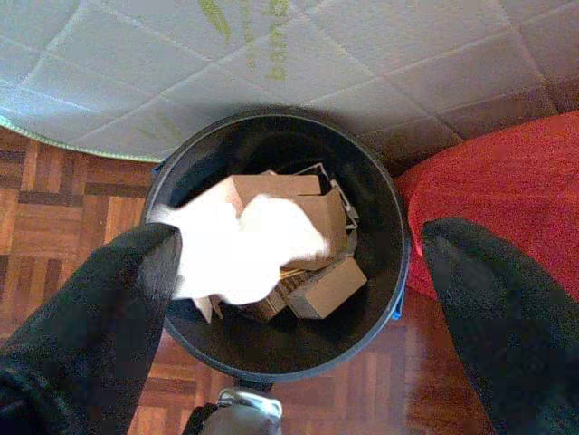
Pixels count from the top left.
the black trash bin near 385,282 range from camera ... 17in.
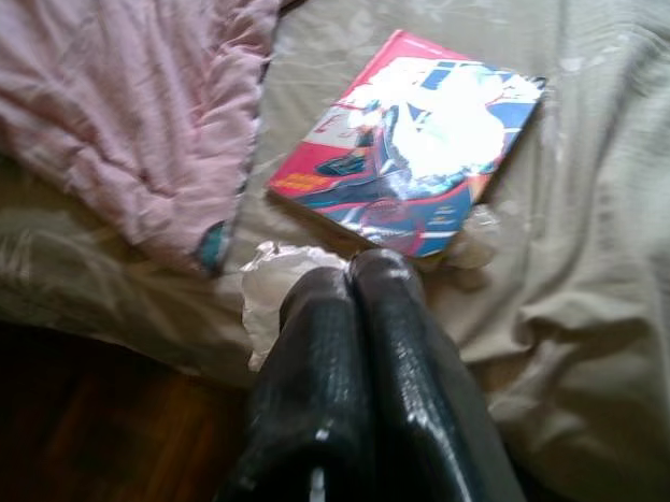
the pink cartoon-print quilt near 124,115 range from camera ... 14in.
